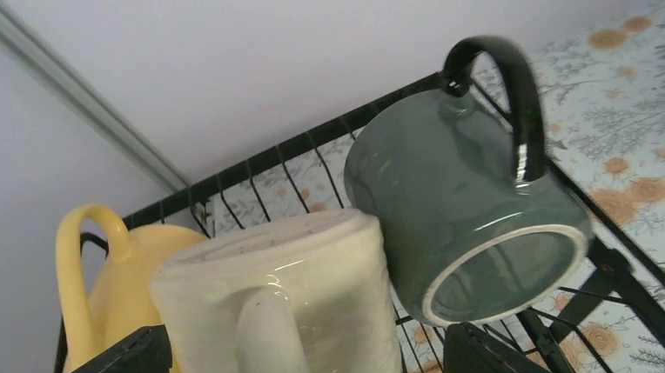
Prompt: Is the direct distance between the green mug and the gripper's fingertips at most 0.041 metres?
A. Yes
B. No
Response: B

Prompt: Can you tell if your hand is to the right of the rack at <612, 286>?
A. Yes
B. No
Response: B

Prompt: Does a forward translation of 0.03 metres leave the gripper's fingertips short of the point level with the rack at <612, 286>?
A. Yes
B. No
Response: A

